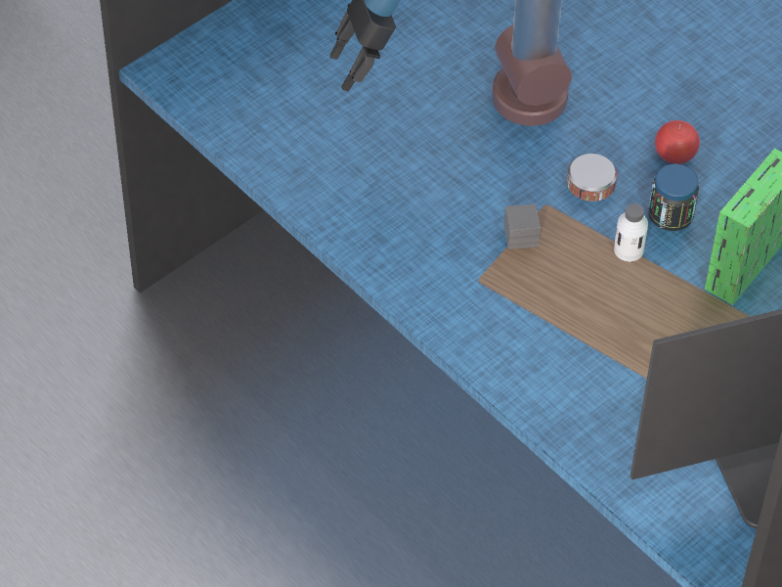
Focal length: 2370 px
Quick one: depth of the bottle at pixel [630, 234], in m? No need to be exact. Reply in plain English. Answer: I'd say 3.9m.
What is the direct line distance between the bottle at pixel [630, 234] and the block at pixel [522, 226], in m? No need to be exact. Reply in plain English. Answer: approx 0.2m
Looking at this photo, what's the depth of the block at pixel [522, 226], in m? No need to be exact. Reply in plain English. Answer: 4.0m, roughly.
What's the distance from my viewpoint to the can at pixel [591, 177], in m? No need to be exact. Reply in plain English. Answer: I'd estimate 4.0m.
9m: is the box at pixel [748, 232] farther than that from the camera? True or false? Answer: false
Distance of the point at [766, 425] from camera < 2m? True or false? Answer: false
